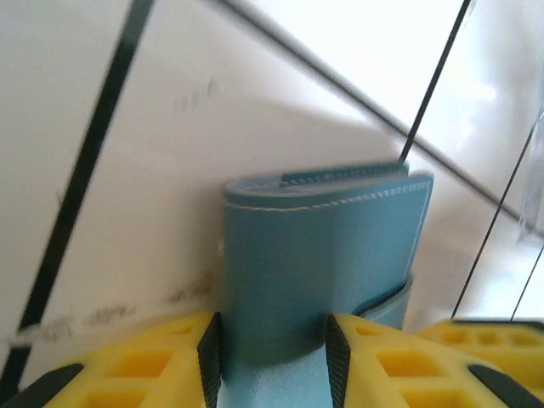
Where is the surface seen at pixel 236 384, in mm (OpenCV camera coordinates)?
(-9, 48, 90)

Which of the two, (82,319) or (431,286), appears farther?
(431,286)

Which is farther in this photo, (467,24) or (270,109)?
(467,24)

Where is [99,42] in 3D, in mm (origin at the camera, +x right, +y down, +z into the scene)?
(-34, -32, 65)

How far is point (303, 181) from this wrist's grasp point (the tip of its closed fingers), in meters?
0.043

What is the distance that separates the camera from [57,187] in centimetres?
6.8

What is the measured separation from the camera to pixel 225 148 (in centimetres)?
8.6

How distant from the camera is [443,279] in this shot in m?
0.172

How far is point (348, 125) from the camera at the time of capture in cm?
10.7

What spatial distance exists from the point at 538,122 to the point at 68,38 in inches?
8.80

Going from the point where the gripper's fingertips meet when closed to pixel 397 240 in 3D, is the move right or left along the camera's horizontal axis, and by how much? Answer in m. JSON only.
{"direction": "right", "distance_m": 0.040}

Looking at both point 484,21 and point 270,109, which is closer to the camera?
point 270,109

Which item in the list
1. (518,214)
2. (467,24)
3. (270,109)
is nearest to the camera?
(270,109)

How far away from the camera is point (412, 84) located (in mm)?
119

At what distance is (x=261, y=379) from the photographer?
8.9cm

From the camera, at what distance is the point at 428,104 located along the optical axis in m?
0.127

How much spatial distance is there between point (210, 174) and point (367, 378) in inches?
2.25

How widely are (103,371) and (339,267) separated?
60 mm

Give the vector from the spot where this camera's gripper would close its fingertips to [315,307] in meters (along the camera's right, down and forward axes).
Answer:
(0.011, -0.007, -0.002)

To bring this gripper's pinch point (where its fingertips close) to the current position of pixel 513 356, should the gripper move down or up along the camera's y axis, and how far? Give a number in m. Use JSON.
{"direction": "down", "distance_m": 0.019}

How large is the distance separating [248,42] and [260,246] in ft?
0.164

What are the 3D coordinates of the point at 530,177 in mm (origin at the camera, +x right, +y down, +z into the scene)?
(156, -17, 199)

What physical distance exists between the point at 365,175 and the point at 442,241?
0.246ft

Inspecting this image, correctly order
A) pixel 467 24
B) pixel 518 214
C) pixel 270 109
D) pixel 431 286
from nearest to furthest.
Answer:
1. pixel 270 109
2. pixel 467 24
3. pixel 431 286
4. pixel 518 214

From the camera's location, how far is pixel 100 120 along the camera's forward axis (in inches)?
2.72

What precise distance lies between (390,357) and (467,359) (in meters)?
0.015

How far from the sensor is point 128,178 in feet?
0.247
